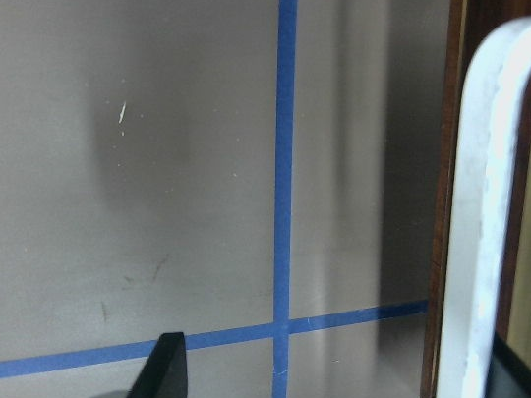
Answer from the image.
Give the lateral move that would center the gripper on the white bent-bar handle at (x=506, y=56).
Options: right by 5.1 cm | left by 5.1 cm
right by 5.1 cm
